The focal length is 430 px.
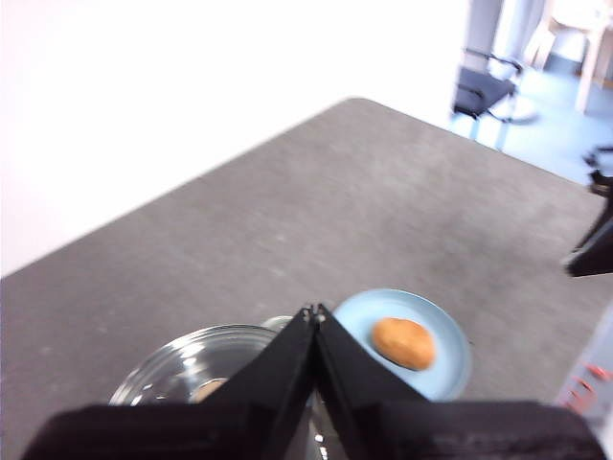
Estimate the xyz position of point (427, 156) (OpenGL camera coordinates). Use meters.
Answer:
(0.258, 0.167, -0.987)

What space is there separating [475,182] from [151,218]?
0.661 meters

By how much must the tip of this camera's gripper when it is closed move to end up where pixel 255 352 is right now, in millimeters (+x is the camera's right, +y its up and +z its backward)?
(-67, -108, -371)

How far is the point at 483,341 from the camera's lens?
0.640 m

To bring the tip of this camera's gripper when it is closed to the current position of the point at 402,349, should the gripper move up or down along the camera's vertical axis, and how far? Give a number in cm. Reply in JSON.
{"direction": "down", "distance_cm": 12.9}

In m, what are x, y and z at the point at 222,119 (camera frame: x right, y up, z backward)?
(-0.194, 0.237, -0.927)

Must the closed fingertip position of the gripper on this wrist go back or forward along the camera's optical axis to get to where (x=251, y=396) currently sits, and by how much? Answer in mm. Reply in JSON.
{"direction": "back", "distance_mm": 43}

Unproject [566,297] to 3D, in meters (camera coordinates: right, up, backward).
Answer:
(0.400, -0.106, -0.693)

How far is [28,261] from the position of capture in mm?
767

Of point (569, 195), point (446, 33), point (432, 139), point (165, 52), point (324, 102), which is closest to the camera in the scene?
point (165, 52)

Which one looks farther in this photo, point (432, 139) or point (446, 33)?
point (446, 33)

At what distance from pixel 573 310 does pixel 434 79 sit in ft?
3.433

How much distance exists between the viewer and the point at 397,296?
2.256 feet

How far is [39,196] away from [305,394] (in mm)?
777

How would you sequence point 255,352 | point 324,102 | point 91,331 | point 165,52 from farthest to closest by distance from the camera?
1. point 324,102
2. point 165,52
3. point 91,331
4. point 255,352

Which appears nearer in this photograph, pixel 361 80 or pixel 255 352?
pixel 255 352

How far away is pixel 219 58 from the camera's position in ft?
2.783

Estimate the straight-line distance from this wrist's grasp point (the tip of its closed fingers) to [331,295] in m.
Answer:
0.589

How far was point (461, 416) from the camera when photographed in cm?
5.5

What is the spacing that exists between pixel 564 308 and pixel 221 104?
28.77 inches

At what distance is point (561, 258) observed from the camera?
2.471 feet

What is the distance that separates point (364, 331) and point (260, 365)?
57.8 cm

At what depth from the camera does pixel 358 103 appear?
117.1cm

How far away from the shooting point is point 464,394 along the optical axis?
0.583 meters

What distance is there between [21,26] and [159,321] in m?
0.458

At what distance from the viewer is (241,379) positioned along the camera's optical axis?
0.087 meters

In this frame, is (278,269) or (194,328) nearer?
(194,328)
